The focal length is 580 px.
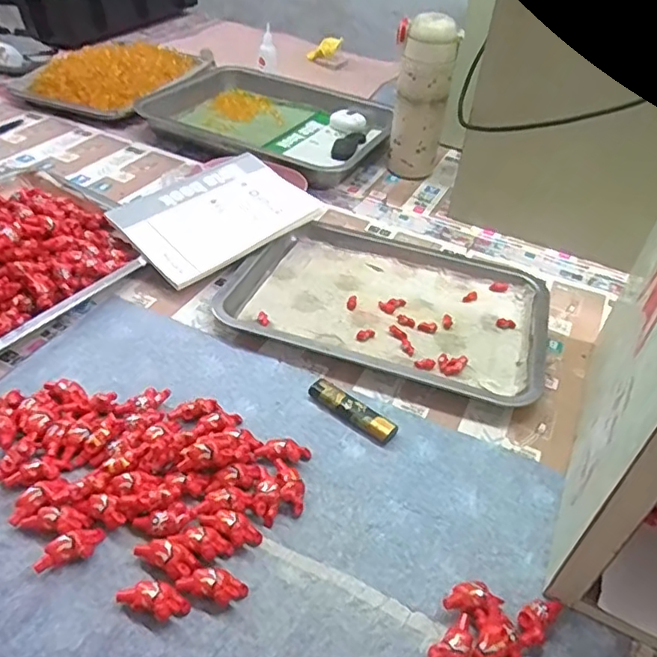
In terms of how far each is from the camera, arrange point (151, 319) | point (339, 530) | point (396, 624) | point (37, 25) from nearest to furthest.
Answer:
point (396, 624) < point (339, 530) < point (151, 319) < point (37, 25)

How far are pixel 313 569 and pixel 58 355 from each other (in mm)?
296

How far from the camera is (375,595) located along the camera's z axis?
0.370m

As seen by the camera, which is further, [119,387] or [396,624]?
[119,387]

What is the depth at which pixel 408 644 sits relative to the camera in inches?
13.76

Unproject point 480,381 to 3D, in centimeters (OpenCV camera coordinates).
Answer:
(13.8, 4.8, 52.1)

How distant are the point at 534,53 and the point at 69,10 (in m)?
0.859

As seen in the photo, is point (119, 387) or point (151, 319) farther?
point (151, 319)

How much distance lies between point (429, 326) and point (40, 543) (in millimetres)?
377

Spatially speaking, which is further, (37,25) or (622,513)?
(37,25)

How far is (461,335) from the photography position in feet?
1.866

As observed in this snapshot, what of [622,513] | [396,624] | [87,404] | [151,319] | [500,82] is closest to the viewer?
[622,513]

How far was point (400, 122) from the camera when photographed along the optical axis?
30.40 inches

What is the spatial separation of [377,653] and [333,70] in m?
1.069

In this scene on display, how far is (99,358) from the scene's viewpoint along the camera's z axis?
1.661 ft

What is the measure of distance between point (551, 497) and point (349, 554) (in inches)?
6.43

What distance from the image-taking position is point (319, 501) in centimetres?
41.8

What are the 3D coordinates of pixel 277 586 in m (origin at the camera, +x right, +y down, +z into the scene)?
(-0.032, 0.166, 0.370)

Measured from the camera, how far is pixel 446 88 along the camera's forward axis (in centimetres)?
73.4

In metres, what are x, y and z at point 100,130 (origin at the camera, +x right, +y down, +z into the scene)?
(-0.332, -0.289, 0.840)

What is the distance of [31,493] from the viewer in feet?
1.279

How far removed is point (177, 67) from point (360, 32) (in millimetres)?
1552

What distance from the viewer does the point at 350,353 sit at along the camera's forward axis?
1.707ft
